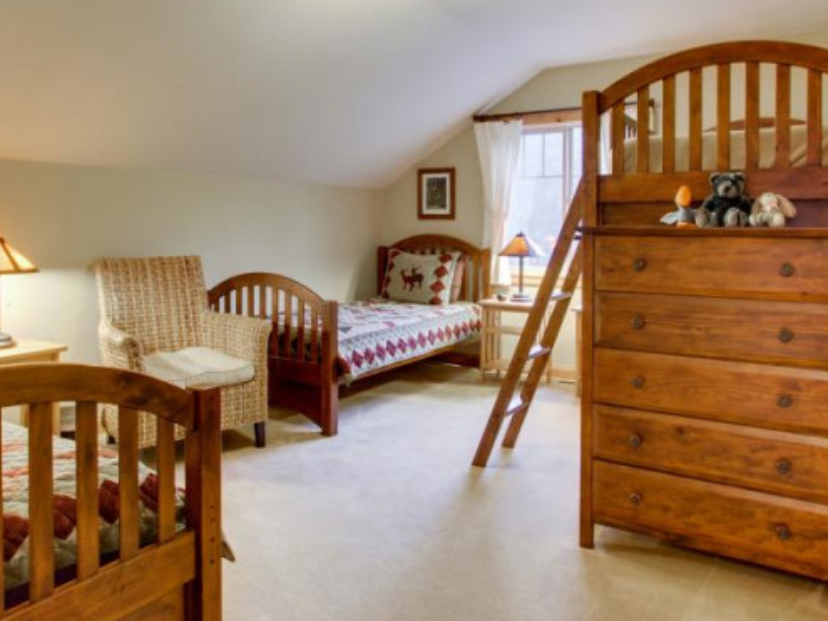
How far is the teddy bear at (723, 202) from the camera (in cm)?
240.0
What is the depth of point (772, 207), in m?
2.326
